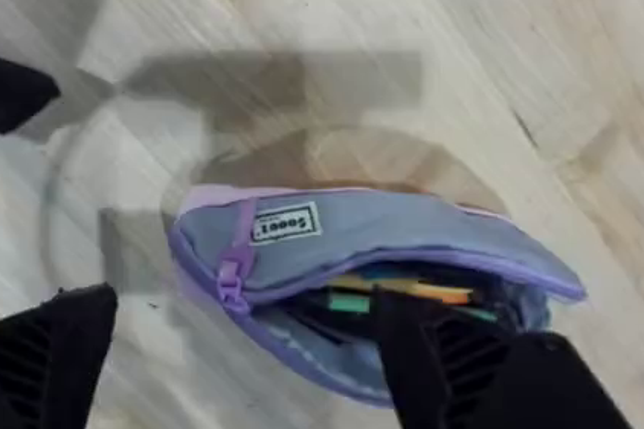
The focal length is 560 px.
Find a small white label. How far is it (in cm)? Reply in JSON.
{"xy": [290, 222], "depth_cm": 29.5}
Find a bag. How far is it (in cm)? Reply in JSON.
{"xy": [270, 245], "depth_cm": 28.6}
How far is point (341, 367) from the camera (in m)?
0.281
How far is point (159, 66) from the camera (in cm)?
32.0
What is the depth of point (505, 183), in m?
0.350
